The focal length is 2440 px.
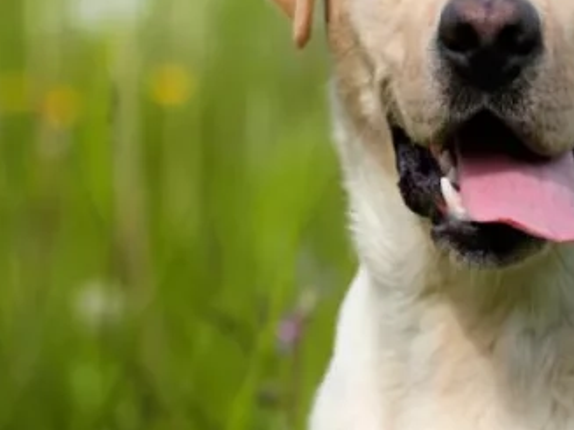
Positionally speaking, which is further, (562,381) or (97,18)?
(97,18)

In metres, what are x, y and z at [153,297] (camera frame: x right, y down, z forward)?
(-0.27, 0.17, 5.09)

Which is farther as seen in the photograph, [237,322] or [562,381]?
[237,322]

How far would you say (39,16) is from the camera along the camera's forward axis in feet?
24.6

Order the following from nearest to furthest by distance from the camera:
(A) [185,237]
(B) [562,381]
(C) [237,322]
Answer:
1. (B) [562,381]
2. (C) [237,322]
3. (A) [185,237]

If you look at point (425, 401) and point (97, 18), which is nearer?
point (425, 401)

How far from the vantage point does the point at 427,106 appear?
3.46m

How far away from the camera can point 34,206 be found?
19.9ft

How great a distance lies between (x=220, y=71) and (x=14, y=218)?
1.76 m

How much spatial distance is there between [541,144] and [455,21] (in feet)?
0.73

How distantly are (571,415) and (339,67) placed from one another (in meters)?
0.65

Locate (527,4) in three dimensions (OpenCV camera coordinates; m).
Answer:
(0.33, -0.29, 3.36)

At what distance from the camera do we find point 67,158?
6.13 meters

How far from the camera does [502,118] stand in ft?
11.2

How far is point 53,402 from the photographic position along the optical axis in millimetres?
4920

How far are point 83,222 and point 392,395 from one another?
2.17 m

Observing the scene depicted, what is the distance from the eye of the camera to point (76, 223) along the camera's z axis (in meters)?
5.78

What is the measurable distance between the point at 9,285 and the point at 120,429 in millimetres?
738

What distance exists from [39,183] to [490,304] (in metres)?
2.52

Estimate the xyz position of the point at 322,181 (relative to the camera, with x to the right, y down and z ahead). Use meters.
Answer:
(0.08, -0.08, 5.91)

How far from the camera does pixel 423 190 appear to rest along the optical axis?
3606 mm

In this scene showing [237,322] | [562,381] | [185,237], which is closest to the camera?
[562,381]

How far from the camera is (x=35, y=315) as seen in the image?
5244 millimetres
